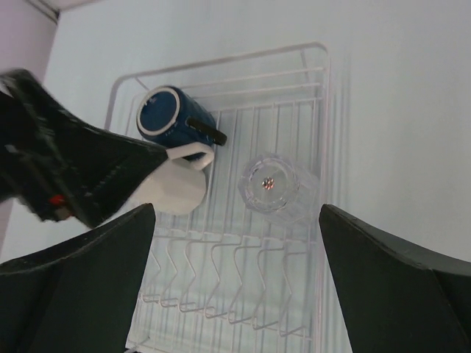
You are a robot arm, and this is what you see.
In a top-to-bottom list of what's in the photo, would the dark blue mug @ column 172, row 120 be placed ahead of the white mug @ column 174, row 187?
yes
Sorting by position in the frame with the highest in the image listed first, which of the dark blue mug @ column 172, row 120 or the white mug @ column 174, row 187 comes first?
the dark blue mug
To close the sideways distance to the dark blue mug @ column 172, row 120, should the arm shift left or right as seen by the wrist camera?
left
